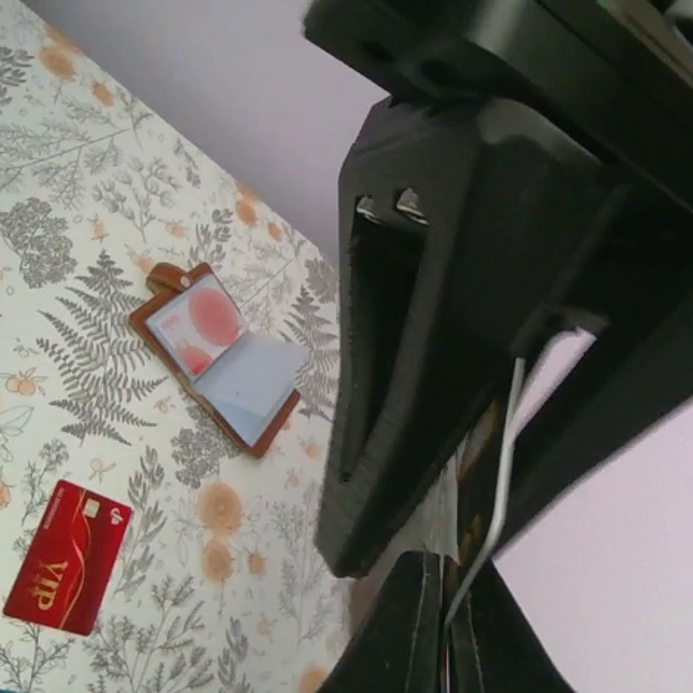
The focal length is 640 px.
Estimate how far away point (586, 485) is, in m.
0.760
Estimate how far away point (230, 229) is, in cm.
63.3
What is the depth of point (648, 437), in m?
0.736
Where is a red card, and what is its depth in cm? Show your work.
Location: (70, 561)
Edges: (45, 624), (97, 494)
Size in pixels = sqrt((97 - 45)**2 + (624 - 494)**2) = 140 px
Real size ~ 8.2 cm
Depth = focal length * real size / size in pixels = 640 * 8.2 / 140 = 37.5 cm
